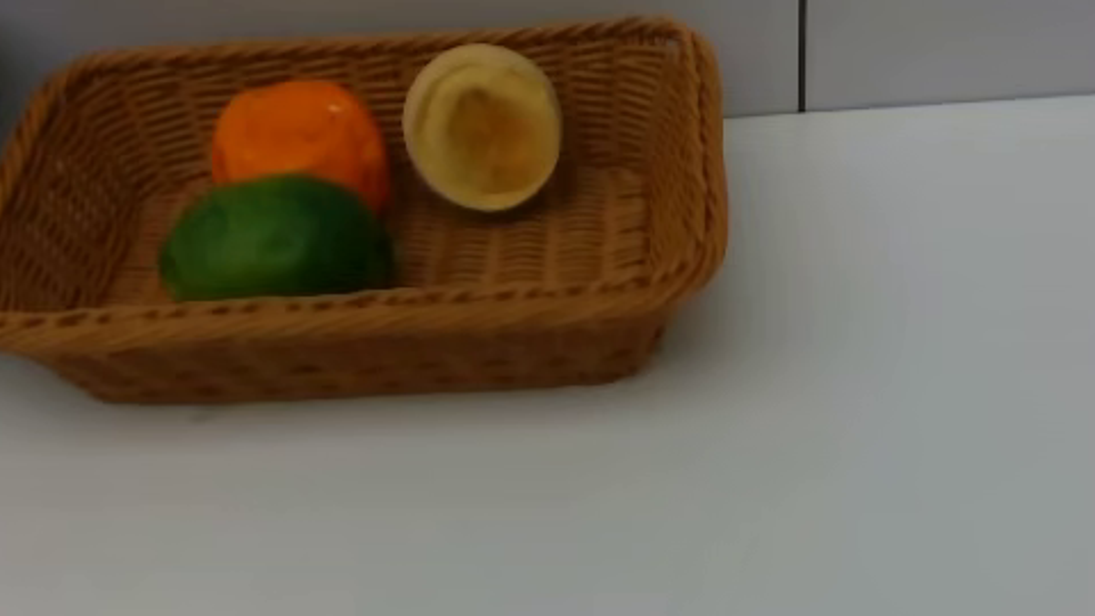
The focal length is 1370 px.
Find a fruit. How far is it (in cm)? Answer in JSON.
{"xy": [480, 117], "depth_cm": 56.0}
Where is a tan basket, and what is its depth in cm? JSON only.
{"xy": [562, 290], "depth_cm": 48.1}
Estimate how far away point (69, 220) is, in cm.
57.2
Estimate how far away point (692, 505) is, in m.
0.492
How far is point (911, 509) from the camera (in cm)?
48.2
